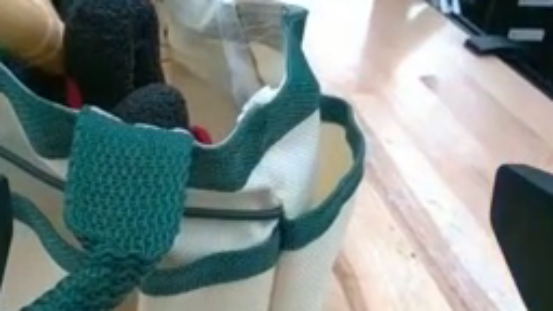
Estimate depth: pixel column 247, row 249. Don't use digits. Eighteen centimetres.
Estimate depth: pixel column 379, row 37. Don't use digits. Sixty-two centimetres.
Estimate depth: pixel column 70, row 61. Don't use digits. Nineteen centimetres.
Estimate depth: pixel column 528, row 109. Don't use digits. Fifty-four centimetres.
Estimate depth: pixel column 387, row 134. Don't use digits. Forty-seven centimetres.
